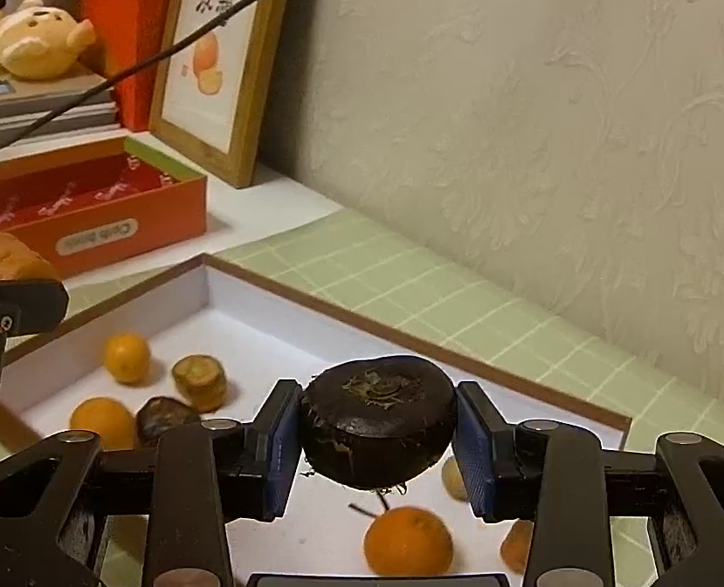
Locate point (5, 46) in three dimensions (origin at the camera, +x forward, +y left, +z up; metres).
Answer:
(0.817, 0.533, 0.354)

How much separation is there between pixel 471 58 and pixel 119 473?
1.800ft

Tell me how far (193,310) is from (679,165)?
389mm

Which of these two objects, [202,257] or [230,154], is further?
[230,154]

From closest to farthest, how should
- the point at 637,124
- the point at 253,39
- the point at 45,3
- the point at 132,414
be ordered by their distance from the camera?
the point at 132,414 < the point at 637,124 < the point at 253,39 < the point at 45,3

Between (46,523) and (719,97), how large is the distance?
0.485 meters

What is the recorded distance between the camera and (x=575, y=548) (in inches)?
2.64

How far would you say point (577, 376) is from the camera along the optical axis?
1.524ft

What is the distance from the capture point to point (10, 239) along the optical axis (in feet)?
0.689

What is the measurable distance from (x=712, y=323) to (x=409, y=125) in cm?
34.9

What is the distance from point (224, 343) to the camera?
0.468 m

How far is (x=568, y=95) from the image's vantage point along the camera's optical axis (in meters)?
0.505

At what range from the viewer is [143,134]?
2.909 ft

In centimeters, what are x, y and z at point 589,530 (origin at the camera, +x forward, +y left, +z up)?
(7.0, -2.6, -2.8)

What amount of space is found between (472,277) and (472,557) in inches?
11.80

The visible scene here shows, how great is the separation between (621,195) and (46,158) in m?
0.563

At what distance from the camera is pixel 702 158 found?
436mm

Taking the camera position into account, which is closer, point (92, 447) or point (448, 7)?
point (92, 447)

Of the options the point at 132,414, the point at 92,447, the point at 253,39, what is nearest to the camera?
the point at 92,447

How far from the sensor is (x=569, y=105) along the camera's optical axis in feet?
1.659

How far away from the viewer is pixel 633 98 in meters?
0.463

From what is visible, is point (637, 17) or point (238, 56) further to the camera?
point (238, 56)

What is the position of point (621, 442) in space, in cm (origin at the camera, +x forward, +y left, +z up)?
(35.1, -14.8, -8.8)
